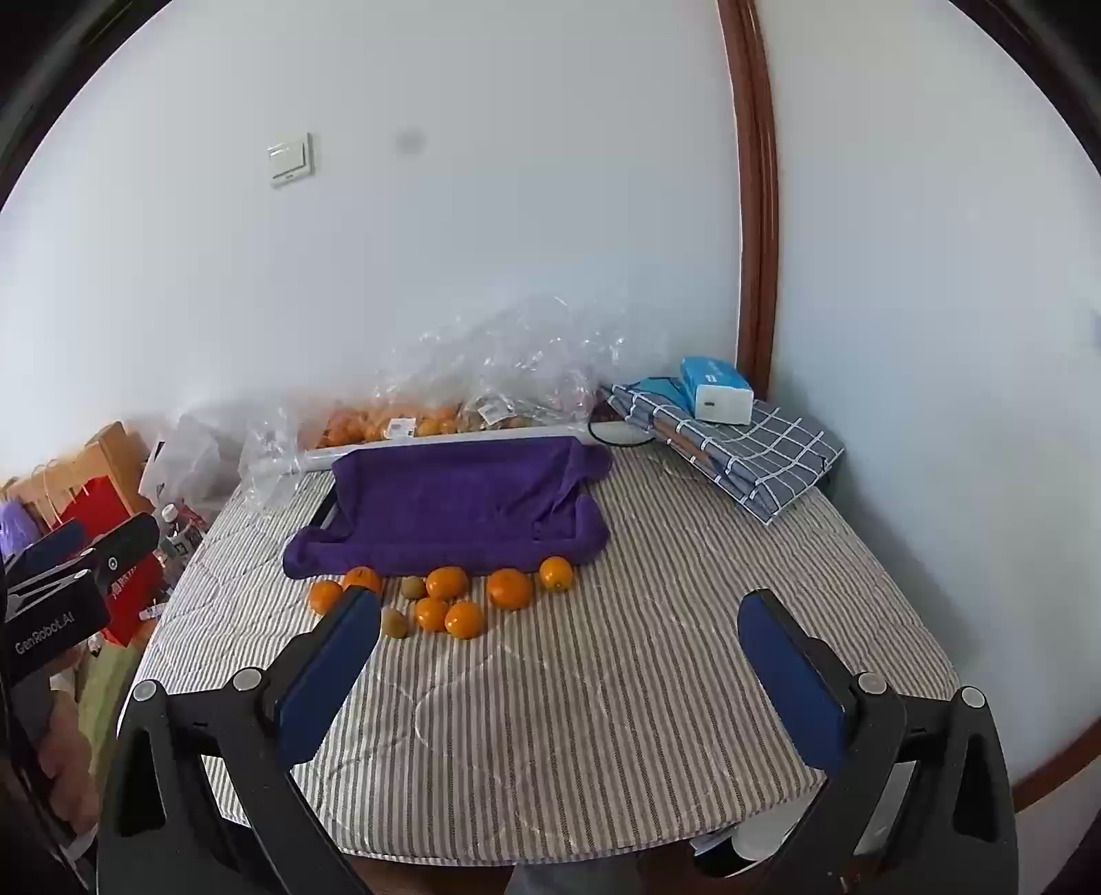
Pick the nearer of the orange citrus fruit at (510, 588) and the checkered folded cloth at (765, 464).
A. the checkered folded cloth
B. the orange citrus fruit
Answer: B
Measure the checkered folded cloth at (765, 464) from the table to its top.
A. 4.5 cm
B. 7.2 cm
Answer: B
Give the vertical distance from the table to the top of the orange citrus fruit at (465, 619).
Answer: 2.6 cm.
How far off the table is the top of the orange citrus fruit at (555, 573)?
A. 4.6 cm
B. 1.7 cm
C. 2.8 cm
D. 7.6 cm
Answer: C
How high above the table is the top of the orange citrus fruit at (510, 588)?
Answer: 3.0 cm.
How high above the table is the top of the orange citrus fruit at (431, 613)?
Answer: 2.3 cm.
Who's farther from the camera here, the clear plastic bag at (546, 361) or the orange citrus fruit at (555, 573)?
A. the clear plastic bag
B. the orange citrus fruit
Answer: A
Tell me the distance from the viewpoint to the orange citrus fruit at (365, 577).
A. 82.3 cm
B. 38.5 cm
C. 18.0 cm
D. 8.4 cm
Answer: B
